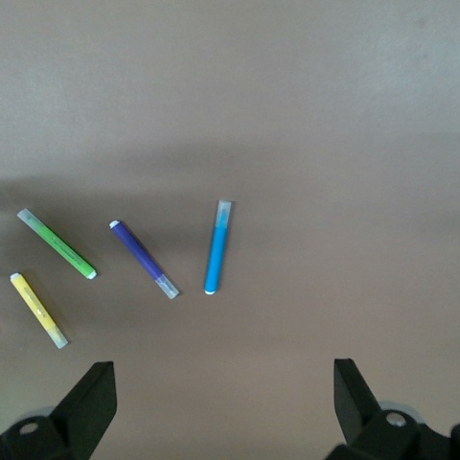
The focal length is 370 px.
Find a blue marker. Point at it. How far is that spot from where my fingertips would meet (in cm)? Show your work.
Where the fingertips would meet: pixel (225, 366), depth ≈ 16.4 cm
Blue marker: pixel (118, 227), depth ≈ 49.2 cm
Ahead = object depth - fingertip depth = 49.2 - 16.4 = 32.8 cm
Right of the fingertips ≈ -16.3 cm
Down from the fingertips ≈ -6.5 cm
Total distance = sqrt(ahead^2 + right^2 + down^2) = sqrt(32.8^2 + (-16.3)^2 + (-6.5)^2) = 37.2 cm
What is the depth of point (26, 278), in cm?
54.7
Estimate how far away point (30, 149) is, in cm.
48.4
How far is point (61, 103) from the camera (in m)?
0.459
